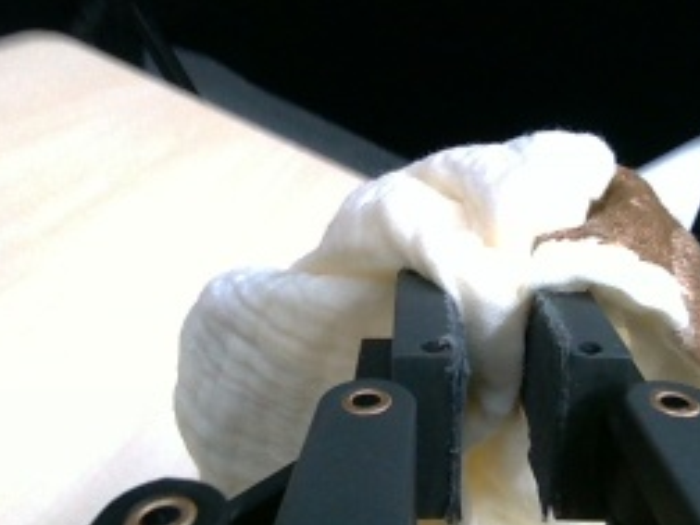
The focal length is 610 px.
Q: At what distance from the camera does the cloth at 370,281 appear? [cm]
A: 10.9 cm
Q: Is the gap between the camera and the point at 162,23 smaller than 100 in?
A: yes
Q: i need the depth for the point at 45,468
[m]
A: 0.271 m
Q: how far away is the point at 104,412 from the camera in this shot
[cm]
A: 29.5 cm
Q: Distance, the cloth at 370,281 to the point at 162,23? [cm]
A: 165.5 cm
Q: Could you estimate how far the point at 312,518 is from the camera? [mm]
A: 54 mm
